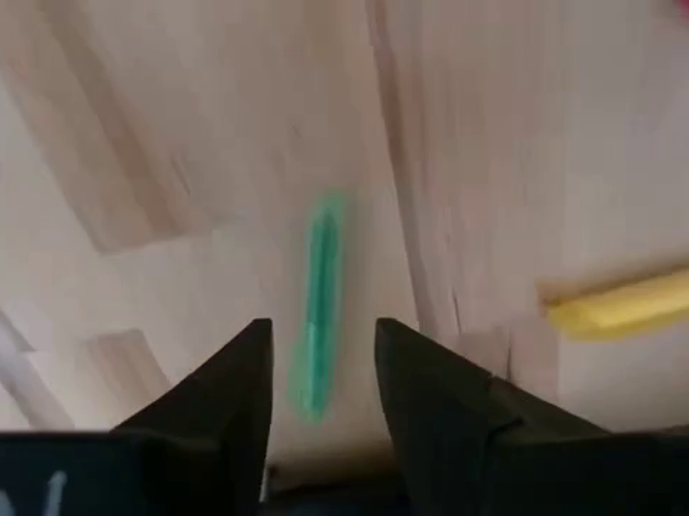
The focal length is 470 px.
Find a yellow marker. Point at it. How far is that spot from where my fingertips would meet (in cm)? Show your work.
Where the fingertips would meet: pixel (328, 343), depth ≈ 11.0 cm
Yellow marker: pixel (615, 314), depth ≈ 15.2 cm
Ahead = object depth − fingertip depth = 15.2 − 11.0 = 4.2 cm
Right of the fingertips ≈ 9.9 cm
Down from the fingertips ≈ -0.2 cm
Distance = √(ahead² + right² + down²) = √(4.2² + 9.9² + (-0.2)²) = 10.8 cm
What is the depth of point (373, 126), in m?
0.12
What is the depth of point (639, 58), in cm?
11.6
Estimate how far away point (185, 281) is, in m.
0.15
